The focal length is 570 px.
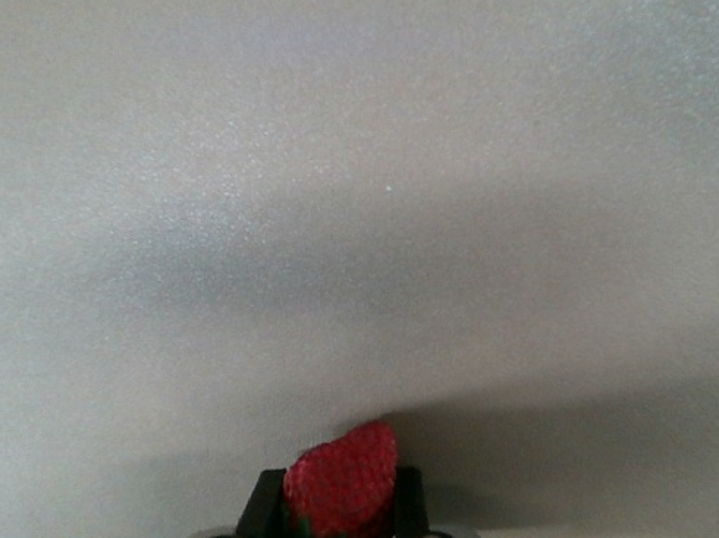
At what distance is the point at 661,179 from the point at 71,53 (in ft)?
0.484

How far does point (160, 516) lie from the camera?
184 mm

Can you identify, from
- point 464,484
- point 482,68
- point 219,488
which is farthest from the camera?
point 219,488

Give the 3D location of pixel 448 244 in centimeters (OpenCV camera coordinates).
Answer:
(2.1, -0.6, 13.5)

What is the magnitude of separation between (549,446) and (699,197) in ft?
0.223

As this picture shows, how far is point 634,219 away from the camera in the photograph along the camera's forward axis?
12.2cm

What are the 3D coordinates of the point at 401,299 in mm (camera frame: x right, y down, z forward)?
(11, 8, 142)

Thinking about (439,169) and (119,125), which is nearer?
(439,169)

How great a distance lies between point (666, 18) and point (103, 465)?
0.198 metres

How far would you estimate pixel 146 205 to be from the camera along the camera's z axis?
15.6 centimetres

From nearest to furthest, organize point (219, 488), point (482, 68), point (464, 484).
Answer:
1. point (482, 68)
2. point (464, 484)
3. point (219, 488)

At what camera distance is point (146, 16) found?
143 millimetres

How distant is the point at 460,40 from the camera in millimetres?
124

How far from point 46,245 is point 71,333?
1.08 inches

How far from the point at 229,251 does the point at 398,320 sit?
48 millimetres

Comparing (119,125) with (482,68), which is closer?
(482,68)

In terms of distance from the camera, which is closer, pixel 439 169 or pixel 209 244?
pixel 439 169

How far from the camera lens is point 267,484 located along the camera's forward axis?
0.146 metres

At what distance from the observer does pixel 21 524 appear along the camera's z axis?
0.669 feet

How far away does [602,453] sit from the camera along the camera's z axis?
13.6 centimetres

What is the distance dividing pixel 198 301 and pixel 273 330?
0.076 feet

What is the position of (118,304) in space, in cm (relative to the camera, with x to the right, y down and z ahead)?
(-7.0, 1.0, 16.7)

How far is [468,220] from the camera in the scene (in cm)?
13.3
